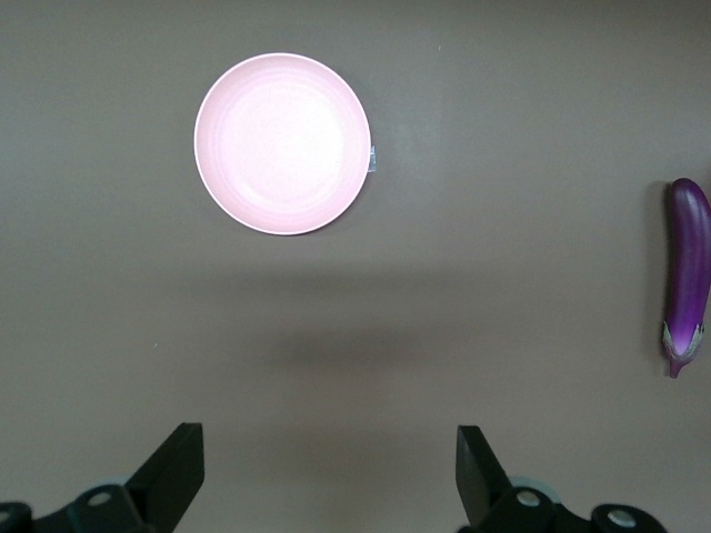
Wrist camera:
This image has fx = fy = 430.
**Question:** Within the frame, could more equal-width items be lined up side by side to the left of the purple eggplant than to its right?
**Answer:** yes

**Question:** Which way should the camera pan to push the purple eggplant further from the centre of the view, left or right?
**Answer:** left

